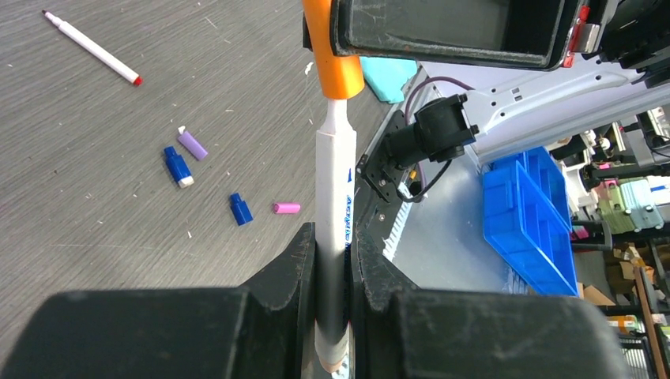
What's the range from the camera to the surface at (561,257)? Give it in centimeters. Roughly 89.5 cm from the viewpoint.
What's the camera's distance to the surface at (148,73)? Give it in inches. Roughly 13.2 in.
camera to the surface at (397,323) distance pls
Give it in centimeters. The depth is 3.5 cm.
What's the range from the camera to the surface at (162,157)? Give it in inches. That's 12.6 in.
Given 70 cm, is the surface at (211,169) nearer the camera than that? yes
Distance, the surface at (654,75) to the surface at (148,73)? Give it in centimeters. Looks like 54.6 cm.
